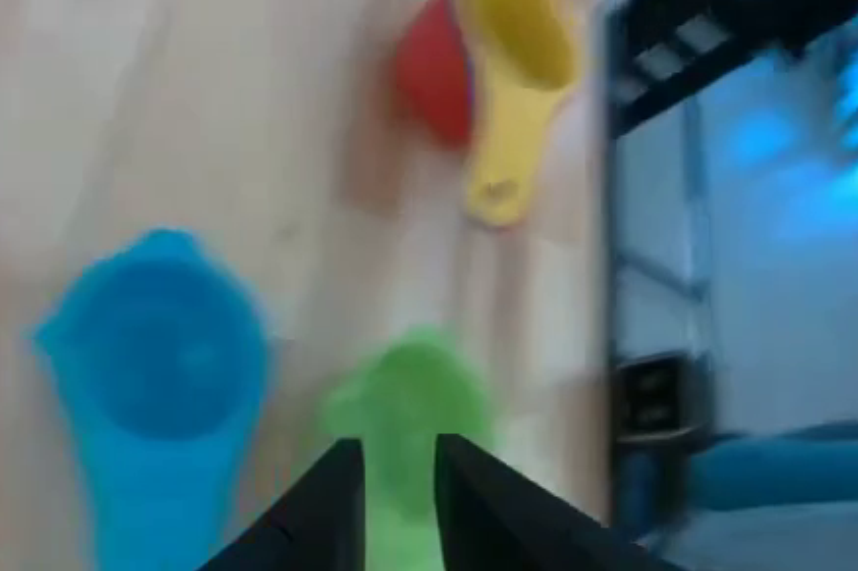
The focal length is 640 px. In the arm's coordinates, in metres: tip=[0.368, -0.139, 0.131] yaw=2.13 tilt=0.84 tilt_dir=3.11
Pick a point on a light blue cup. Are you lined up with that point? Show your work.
Light blue cup: pixel (152, 340)
Going straight down, the gripper lands at: (195, 509)
Gap right in the image ≈ -0.012 m
Gap up in the image ≈ 0.060 m
Image right, in the arm's axes = (cos(yaw), sin(yaw)) = (cos(2.13), sin(2.13)) = (-0.531, 0.848)
Image up, in the arm's axes = (-sin(yaw), cos(yaw)) = (-0.848, -0.531)
Move = gap right * image right + gap up * image up = -0.012 * (-0.531, 0.848) + 0.060 * (-0.848, -0.531) = (-0.045, -0.042) m
New position = tip + move = (0.368, -0.139) + (-0.045, -0.042) = (0.323, -0.181) m
Length of the move = sqrt((-0.045)^2 + (-0.042)^2) = 0.062 m
Lined up (within 0.02 m)? 0.062 >= 0.02, so no
